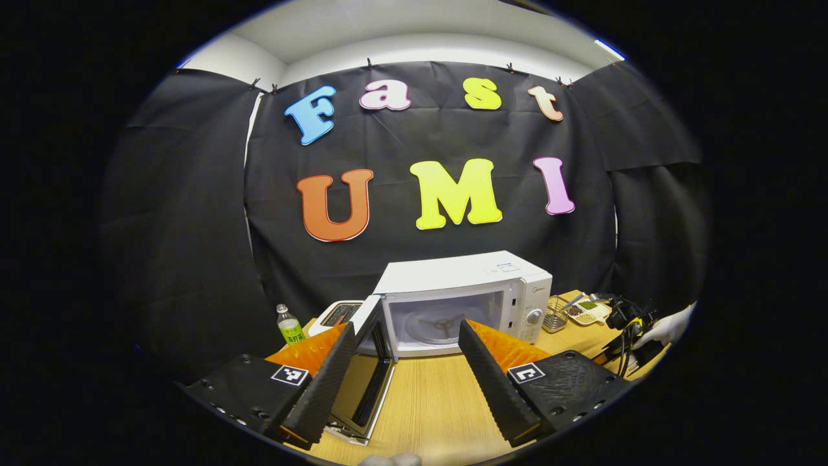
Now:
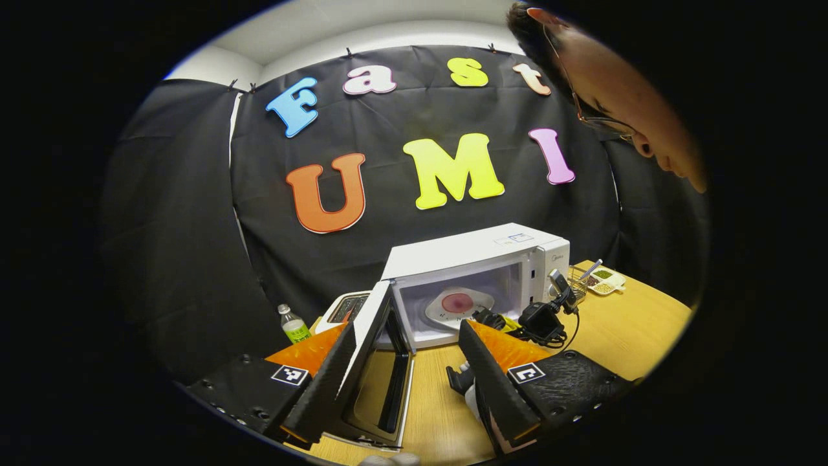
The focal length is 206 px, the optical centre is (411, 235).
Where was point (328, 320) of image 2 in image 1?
[322, 323]
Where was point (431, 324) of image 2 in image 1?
[415, 337]
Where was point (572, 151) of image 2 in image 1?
[576, 181]
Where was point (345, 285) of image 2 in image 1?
[340, 292]
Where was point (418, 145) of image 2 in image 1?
[424, 166]
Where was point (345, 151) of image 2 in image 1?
[355, 166]
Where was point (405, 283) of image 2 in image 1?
[394, 299]
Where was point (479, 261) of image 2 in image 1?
[462, 285]
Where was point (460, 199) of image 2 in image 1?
[459, 223]
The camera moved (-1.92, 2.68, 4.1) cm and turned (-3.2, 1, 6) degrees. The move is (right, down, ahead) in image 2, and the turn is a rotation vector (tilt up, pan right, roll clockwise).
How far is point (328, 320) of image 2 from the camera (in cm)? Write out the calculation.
Match in image 1: (322, 323)
Lens distortion: too large to triangulate
Estimated depth ≈ 35.9 cm
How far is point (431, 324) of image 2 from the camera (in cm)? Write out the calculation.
Match in image 1: (415, 337)
Lens distortion: too large to triangulate
Estimated depth ≈ 45.9 cm
